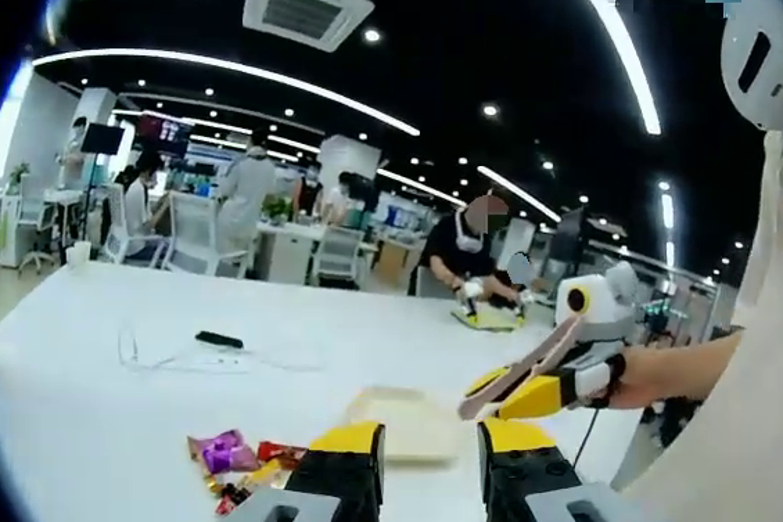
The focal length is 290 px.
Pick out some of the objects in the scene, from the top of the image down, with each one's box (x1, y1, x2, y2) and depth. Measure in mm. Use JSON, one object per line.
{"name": "black monitor", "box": [169, 158, 216, 177], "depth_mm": 4479}
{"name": "white office chair", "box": [162, 192, 252, 278], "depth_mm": 1406}
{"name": "green potted plant", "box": [262, 195, 291, 224], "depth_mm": 2871}
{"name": "black monitor", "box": [549, 209, 583, 263], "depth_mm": 1838}
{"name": "white office chair", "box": [312, 226, 363, 287], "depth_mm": 3059}
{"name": "beige square tray", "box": [346, 386, 461, 464], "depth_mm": 486}
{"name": "purple candy packet", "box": [187, 429, 259, 475], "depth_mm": 268}
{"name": "red candy packet", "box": [258, 440, 306, 469], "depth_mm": 308}

